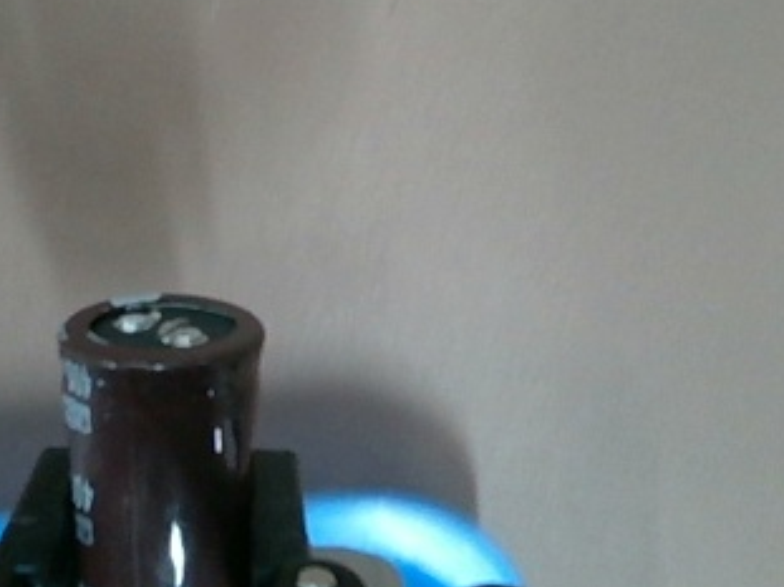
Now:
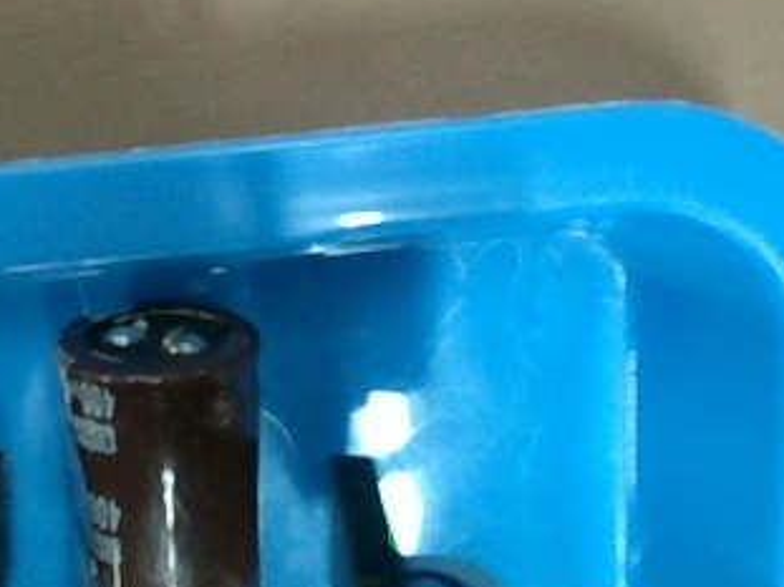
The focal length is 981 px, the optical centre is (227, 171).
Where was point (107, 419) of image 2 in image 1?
moved
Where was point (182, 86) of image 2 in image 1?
hidden
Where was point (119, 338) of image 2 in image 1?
moved
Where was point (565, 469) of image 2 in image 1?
out of view
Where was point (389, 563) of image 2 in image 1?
on the gripper
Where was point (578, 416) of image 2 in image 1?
out of view
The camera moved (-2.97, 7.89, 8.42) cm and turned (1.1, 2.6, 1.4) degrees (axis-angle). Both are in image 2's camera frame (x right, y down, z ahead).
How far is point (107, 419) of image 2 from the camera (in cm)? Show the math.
Same point in image 1: it moved, so can't triangulate
Depth ≈ 12.8 cm
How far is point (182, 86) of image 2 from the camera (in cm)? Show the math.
Same point in image 1: hidden, so can't triangulate
Depth ≈ 15.1 cm
